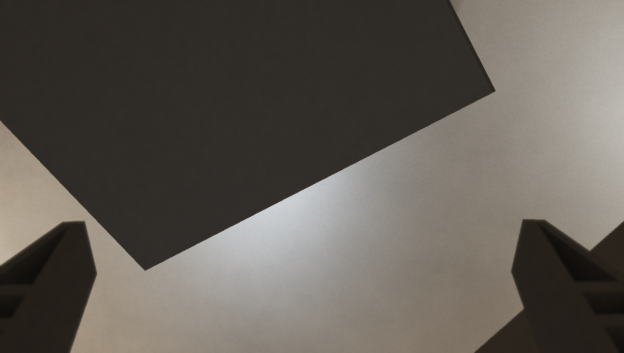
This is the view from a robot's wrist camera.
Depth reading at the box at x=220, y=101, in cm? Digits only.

15

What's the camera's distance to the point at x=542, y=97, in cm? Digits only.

21

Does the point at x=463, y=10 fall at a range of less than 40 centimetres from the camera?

yes

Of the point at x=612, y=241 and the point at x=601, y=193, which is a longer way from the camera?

point at x=612, y=241

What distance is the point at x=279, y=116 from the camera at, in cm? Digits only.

15

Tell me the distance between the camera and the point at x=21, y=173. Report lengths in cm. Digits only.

23

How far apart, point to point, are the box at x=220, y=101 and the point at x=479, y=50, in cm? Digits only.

9

